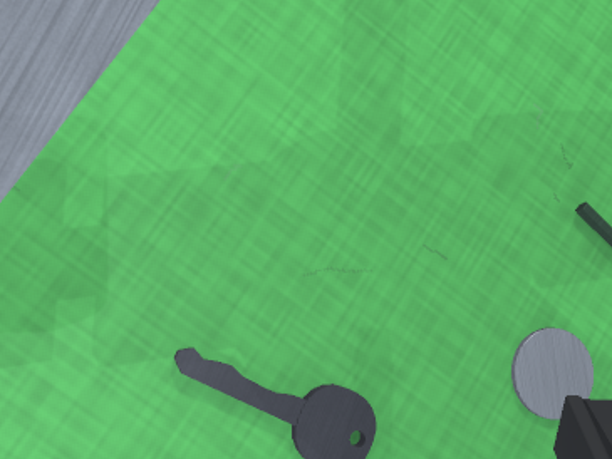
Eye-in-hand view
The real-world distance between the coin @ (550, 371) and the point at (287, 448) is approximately 7 cm.
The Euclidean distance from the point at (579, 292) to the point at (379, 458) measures 7 cm.
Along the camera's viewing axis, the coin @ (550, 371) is 22 cm out.
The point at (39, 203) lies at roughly 18 cm from the camera.
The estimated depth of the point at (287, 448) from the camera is 20 cm.
